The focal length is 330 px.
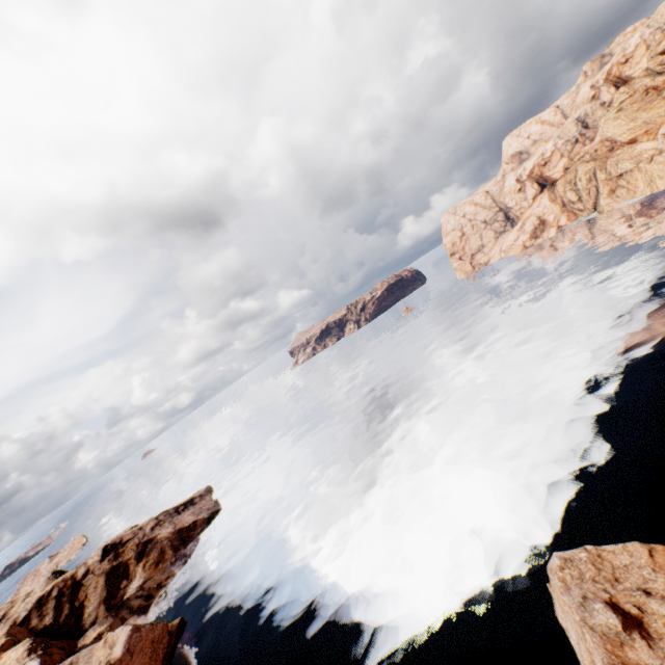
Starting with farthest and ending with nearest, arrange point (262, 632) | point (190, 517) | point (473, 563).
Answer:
point (190, 517)
point (262, 632)
point (473, 563)

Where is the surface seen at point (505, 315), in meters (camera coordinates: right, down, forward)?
(38.99, -3.86, 74.94)

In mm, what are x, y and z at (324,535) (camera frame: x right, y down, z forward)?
(-1027, 26767, 43812)

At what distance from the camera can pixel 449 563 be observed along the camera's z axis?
97.9 ft

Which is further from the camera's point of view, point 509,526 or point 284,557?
point 284,557

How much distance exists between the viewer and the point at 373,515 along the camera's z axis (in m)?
41.6

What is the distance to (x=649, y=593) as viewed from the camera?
64.2 ft

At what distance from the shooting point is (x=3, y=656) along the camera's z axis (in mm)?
51719

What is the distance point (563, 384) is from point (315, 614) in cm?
3882

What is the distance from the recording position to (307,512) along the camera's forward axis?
5150 cm

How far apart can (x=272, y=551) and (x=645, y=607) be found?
42.2 metres

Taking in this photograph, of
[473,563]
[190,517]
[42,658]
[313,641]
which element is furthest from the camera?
[190,517]

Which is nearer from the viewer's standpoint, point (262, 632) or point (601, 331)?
point (262, 632)

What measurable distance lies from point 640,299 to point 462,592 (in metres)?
48.1

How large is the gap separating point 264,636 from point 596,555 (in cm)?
3277

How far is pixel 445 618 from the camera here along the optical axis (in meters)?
25.9

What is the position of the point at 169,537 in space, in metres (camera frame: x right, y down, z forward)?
(-32.98, 41.62, 67.44)

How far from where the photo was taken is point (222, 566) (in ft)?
171

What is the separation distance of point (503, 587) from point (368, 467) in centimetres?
2828

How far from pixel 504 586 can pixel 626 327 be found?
38.3 m

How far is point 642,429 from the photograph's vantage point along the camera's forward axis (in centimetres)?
3012

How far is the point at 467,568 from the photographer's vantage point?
93.3ft
